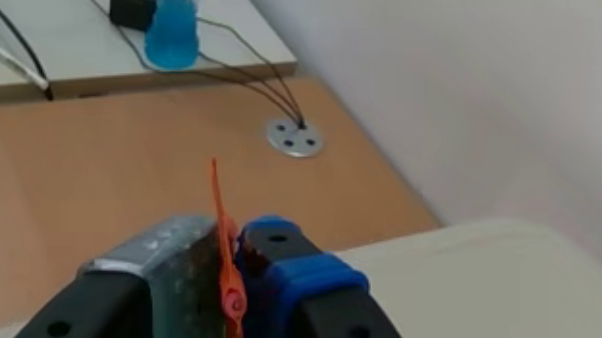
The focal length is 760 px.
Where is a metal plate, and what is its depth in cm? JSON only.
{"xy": [300, 143], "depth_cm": 94.8}
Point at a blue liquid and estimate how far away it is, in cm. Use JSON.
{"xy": [170, 43], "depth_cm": 95.5}
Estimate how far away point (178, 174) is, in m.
0.864
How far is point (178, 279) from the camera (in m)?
0.110
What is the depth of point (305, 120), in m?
0.988
